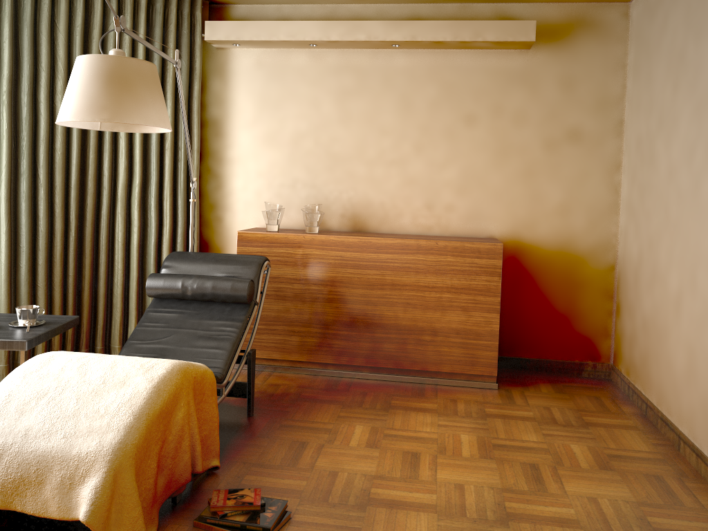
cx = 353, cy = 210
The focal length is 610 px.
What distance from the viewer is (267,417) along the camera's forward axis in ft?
10.3

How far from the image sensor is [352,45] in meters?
4.15

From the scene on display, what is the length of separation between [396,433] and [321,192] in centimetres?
184

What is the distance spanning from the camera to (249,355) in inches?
123

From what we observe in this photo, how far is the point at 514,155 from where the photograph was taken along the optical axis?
4.11 m

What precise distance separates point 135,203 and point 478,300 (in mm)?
2269

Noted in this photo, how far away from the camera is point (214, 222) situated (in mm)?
4409

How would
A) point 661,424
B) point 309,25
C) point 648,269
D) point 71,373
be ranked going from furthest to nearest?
point 309,25, point 648,269, point 661,424, point 71,373

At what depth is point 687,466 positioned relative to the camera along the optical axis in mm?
2751

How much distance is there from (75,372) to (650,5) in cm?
356

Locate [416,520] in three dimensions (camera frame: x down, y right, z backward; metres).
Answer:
(1.12, 0.23, -2.22)

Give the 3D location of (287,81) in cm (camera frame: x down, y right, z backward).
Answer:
(-91, -47, -431)

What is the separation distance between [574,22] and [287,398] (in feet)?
9.84

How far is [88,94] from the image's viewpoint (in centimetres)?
234

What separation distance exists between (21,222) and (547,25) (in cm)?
351

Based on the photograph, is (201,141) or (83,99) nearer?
(83,99)

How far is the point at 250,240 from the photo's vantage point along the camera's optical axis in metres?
3.92

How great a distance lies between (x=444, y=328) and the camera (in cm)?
376

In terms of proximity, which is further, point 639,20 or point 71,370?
point 639,20

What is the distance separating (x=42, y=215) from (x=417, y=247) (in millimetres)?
2249

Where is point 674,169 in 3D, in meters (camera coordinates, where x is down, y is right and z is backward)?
(-0.21, 1.64, -3.13)

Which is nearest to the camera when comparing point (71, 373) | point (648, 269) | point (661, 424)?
point (71, 373)

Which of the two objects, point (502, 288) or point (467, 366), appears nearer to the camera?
point (467, 366)
